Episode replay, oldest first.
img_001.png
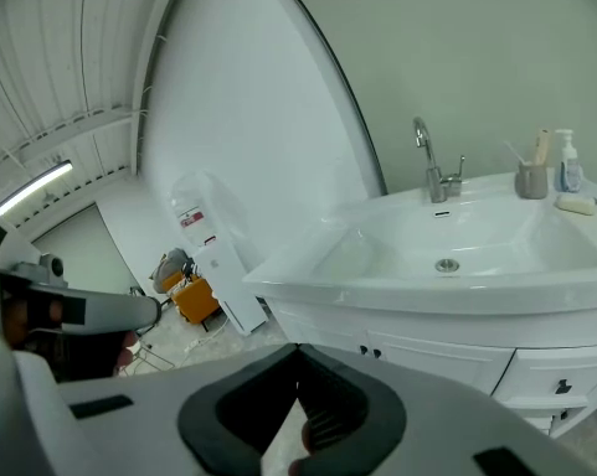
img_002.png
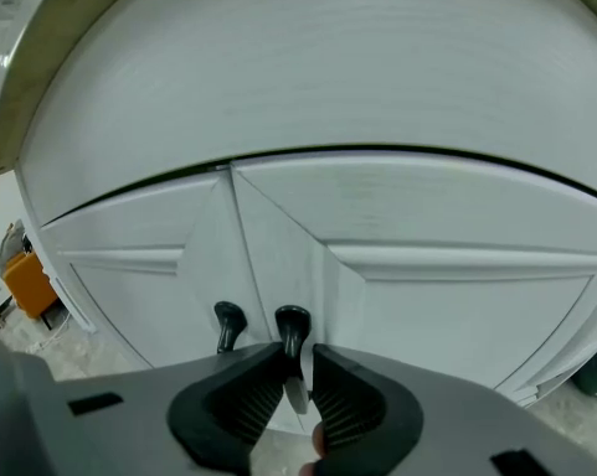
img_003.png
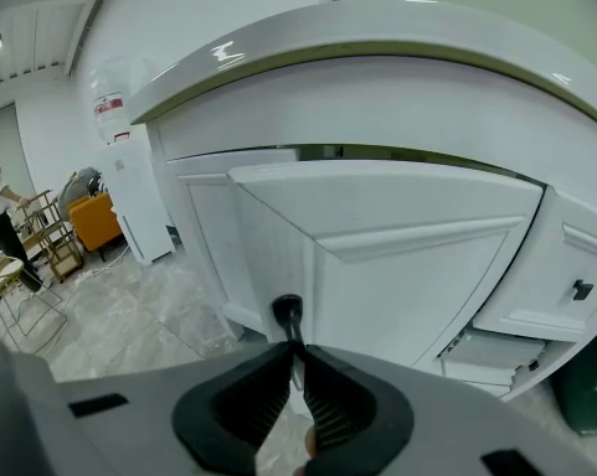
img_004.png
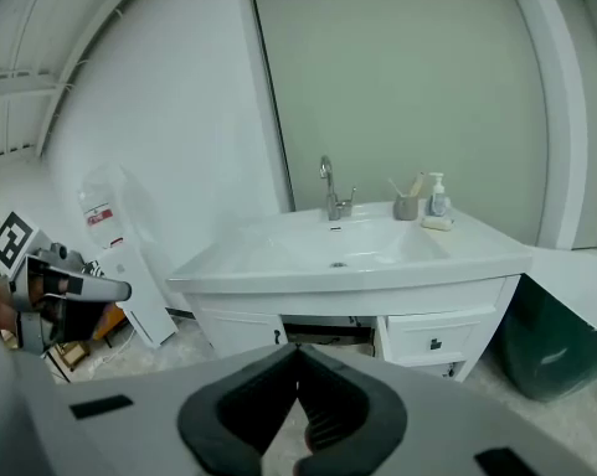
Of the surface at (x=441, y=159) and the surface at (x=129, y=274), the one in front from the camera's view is the surface at (x=441, y=159).
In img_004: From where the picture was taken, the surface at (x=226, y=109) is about 76.9 cm away.
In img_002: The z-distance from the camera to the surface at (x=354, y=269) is 9.2 cm.
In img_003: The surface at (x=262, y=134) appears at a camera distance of 22.8 cm.
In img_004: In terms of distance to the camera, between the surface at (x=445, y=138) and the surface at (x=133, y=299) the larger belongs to the surface at (x=133, y=299).
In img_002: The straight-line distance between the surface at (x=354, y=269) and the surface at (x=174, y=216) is 8.9 cm.
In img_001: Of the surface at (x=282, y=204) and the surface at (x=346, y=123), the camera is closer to the surface at (x=346, y=123).
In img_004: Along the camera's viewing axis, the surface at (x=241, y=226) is 96.8 cm out.
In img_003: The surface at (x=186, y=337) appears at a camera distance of 66.9 cm.
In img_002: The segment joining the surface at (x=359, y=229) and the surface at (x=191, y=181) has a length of 7.3 cm.
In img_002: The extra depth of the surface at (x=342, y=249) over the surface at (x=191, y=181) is 2.1 cm.
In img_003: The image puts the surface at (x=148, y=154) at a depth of 103.1 cm.
